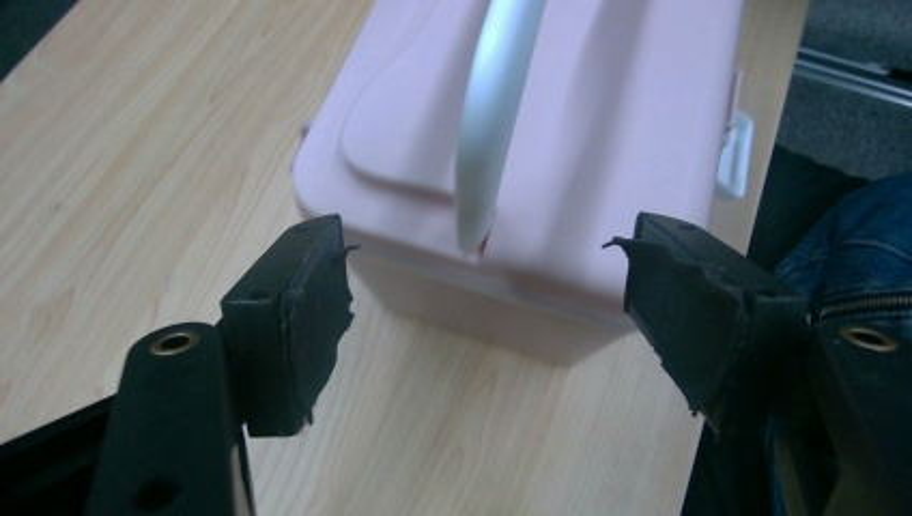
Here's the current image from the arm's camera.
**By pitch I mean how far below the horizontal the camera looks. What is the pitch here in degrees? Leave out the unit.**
69

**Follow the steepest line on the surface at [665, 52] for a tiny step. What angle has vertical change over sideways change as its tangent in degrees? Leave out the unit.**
4

